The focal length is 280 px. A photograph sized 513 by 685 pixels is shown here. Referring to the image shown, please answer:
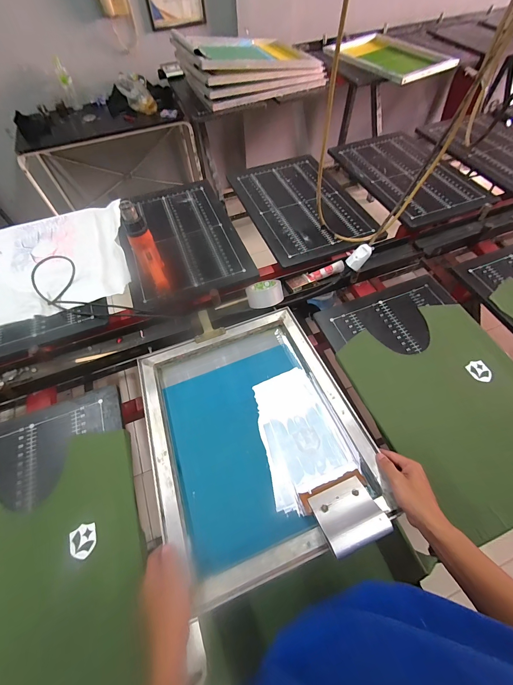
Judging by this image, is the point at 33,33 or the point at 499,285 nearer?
the point at 499,285

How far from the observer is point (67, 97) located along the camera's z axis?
1.555 meters

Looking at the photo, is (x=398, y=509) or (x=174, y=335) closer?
(x=398, y=509)

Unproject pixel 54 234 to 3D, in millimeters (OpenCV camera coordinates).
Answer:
(-718, -386, 1006)

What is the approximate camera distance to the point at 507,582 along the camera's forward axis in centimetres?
36.3

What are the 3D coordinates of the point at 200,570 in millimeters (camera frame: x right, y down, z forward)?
(-89, 367, 455)

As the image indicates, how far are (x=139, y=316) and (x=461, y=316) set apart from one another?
88.1 cm

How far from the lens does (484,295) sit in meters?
0.806

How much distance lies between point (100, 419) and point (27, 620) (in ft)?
1.148

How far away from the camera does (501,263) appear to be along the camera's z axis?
83.9 cm

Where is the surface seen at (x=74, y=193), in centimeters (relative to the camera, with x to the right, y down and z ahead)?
(-126.1, -103.1, 196.2)

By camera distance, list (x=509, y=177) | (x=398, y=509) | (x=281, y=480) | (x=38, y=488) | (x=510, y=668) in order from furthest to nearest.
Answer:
(x=509, y=177) → (x=38, y=488) → (x=281, y=480) → (x=398, y=509) → (x=510, y=668)

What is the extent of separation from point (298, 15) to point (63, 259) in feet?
6.800

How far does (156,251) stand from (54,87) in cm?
156.9

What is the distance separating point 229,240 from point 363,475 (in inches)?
31.19

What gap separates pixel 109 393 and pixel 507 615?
78.5cm

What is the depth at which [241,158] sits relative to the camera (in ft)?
7.272

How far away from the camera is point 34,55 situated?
144.1 centimetres

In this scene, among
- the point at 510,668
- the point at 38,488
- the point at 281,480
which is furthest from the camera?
the point at 38,488

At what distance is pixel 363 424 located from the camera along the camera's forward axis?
567 millimetres

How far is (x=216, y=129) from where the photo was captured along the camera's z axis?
2.037 m

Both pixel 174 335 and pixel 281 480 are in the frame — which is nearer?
pixel 281 480

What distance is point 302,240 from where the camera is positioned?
95.0cm
